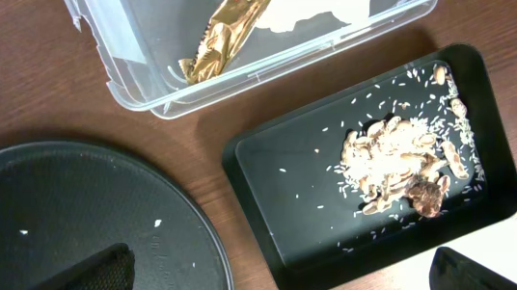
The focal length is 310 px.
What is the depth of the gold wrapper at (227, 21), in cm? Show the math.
Physical size: about 3.7 cm
Opposite edges: (214, 12), (247, 36)
Size in pixels = sqrt((247 - 214)^2 + (36 - 12)^2) = 41 px
Distance = focal length * physical size / size in pixels = 310 * 3.7 / 41 = 28.0 cm
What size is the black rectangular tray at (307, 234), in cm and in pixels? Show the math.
Physical size: about 27.5 cm
Opposite edges: (251, 226), (500, 122)
Size in pixels = sqrt((500 - 251)^2 + (226 - 122)^2) = 270 px
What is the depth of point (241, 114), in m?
0.34
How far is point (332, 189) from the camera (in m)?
0.35
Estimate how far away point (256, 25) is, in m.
0.31
